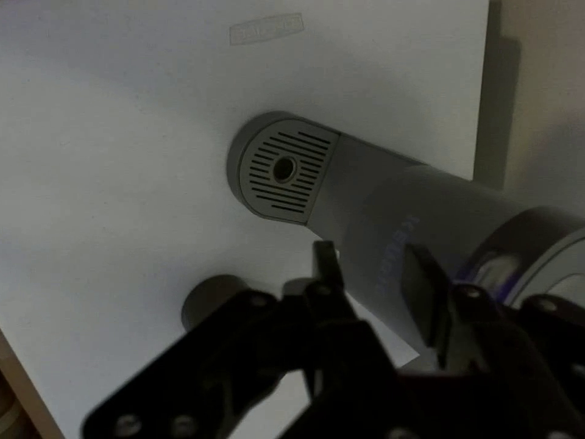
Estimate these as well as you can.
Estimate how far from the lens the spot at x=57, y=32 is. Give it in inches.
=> Roughly 13.2 inches
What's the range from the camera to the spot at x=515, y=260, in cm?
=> Roughly 23.5 centimetres
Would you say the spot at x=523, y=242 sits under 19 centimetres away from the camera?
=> No
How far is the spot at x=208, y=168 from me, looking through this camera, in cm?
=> Roughly 45.1 centimetres
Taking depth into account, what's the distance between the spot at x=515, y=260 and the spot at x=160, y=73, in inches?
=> Roughly 12.4 inches
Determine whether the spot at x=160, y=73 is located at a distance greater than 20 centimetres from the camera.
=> Yes
